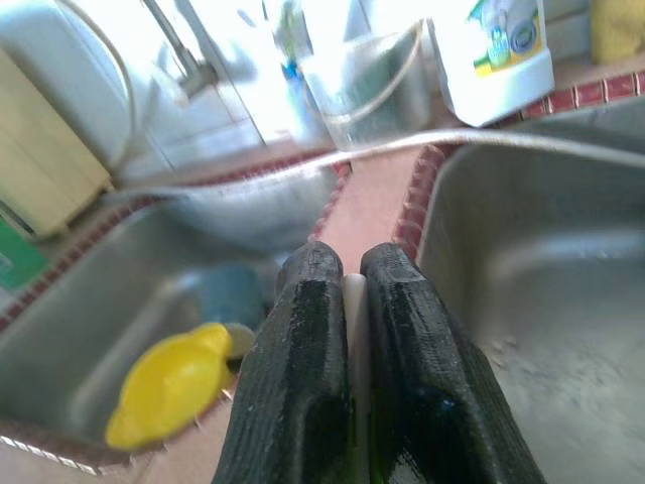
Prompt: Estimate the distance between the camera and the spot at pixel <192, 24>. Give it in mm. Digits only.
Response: 476

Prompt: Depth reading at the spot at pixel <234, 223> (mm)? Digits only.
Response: 548

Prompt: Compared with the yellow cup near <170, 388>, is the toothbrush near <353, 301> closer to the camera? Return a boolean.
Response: True

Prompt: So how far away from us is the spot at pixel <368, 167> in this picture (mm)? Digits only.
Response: 368

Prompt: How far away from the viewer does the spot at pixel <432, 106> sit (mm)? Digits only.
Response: 364

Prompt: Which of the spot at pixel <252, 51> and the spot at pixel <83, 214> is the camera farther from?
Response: spot at pixel <83, 214>

